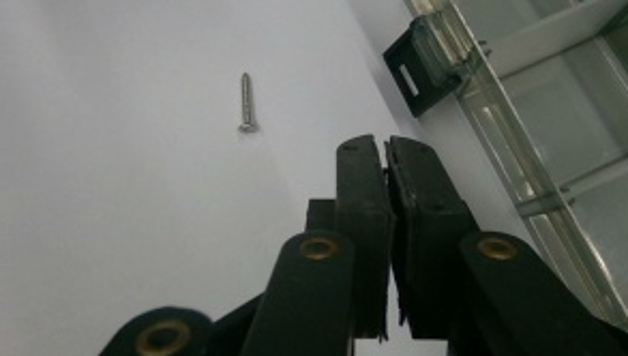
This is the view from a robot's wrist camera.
Need depth of the spot at pixel (133, 149) from the camera. Measure in cm. -> 18.6 cm
Give the depth of the spot at pixel (526, 217) relative to the camera. Measure in cm. -> 16.1 cm
The spot at pixel (9, 161) to the spot at pixel (391, 335), how far (cm)? -> 16.1 cm
Using depth, how far is the spot at pixel (551, 198) from the spot at pixel (133, 149) (cm)? -> 15.0 cm
Judging from the image, how far is the spot at pixel (526, 217) from the spot at pixel (22, 174) (cm)? -> 19.1 cm
Which object lies further away from the lens, the spot at pixel (22, 174) or the spot at pixel (391, 335)? -> the spot at pixel (22, 174)
